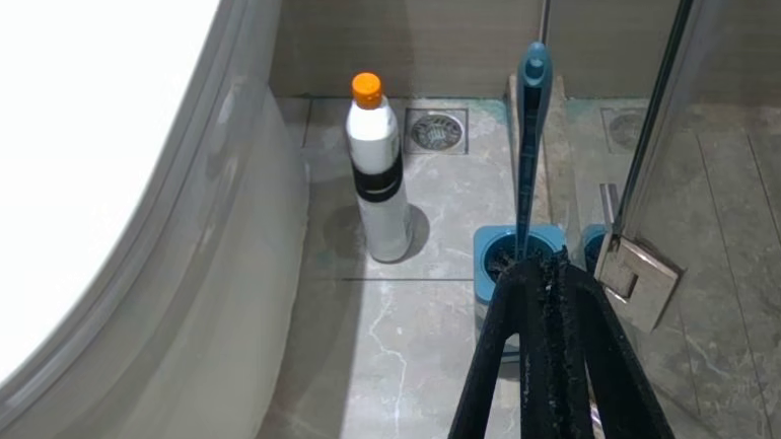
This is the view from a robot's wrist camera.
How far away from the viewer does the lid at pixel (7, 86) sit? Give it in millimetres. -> 436mm.
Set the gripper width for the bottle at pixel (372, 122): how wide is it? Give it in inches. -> 2.1in.
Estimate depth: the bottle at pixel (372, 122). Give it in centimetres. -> 66.5cm.
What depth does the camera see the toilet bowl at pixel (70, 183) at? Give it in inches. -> 15.1in.
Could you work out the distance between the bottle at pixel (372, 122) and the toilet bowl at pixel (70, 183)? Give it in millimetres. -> 333mm.
